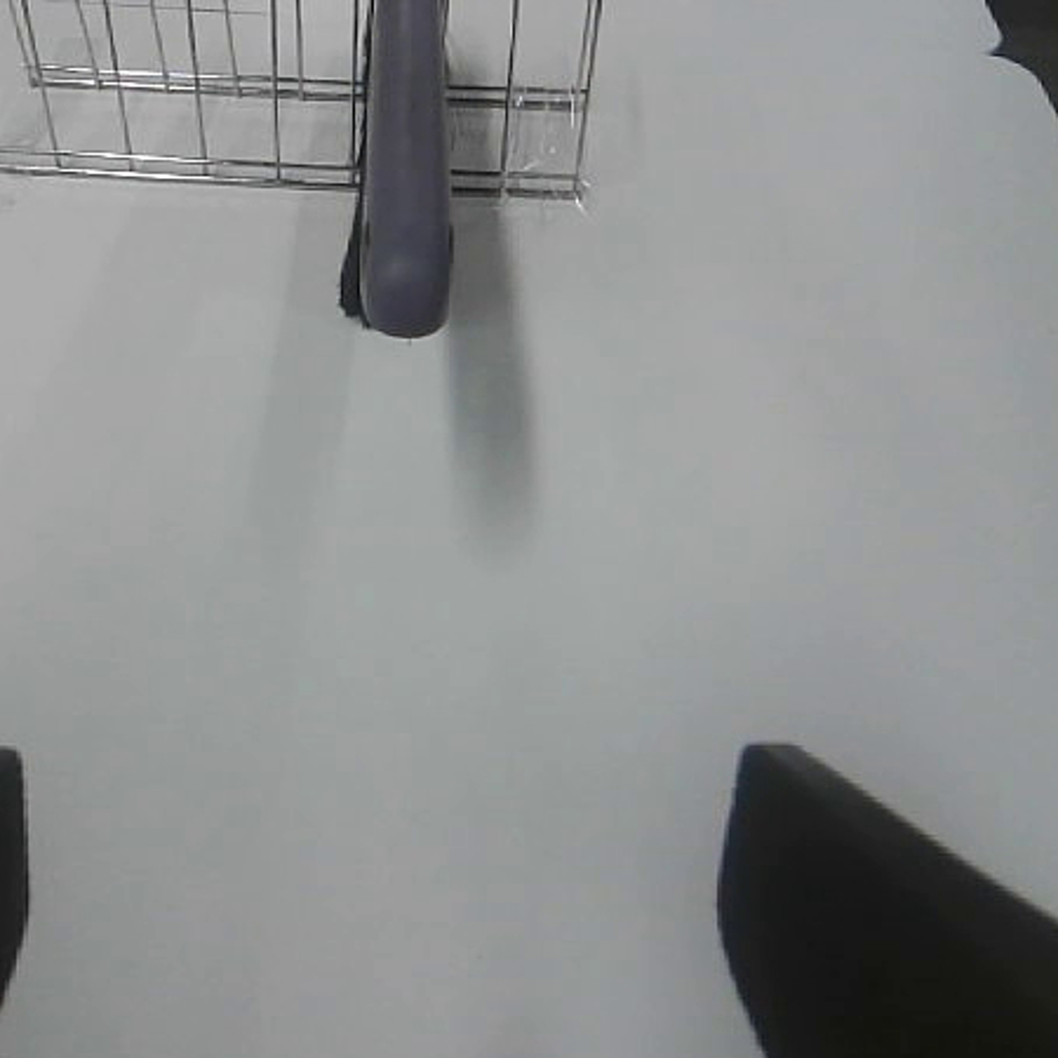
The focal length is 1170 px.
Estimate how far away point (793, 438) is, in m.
0.478
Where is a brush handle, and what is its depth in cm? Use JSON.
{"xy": [407, 165], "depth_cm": 35.6}
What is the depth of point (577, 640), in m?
0.415
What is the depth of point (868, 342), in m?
0.515
